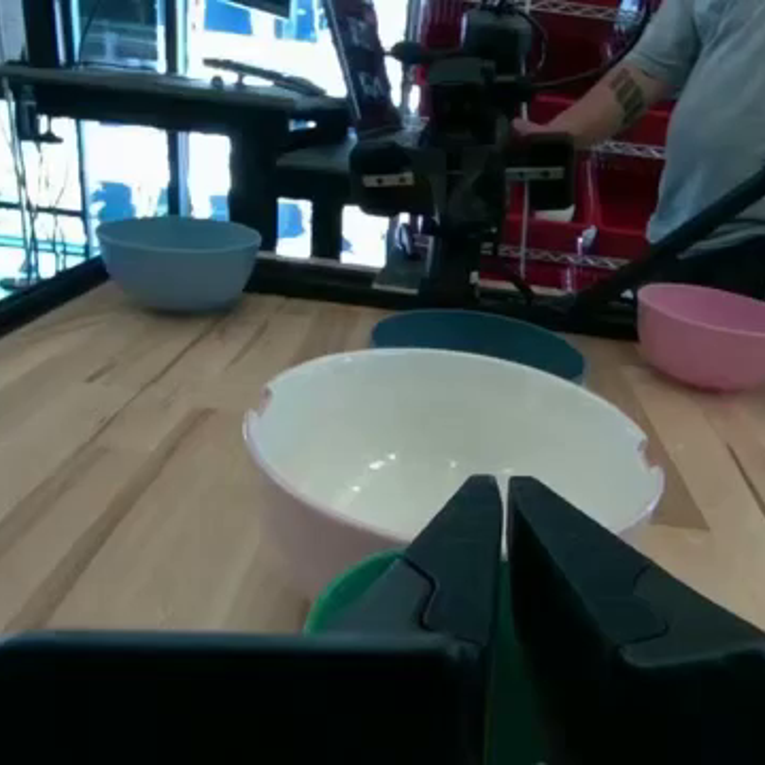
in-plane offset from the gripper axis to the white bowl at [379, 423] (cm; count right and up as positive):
[-4, -9]
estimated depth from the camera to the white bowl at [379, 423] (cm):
37
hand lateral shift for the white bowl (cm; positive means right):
-4
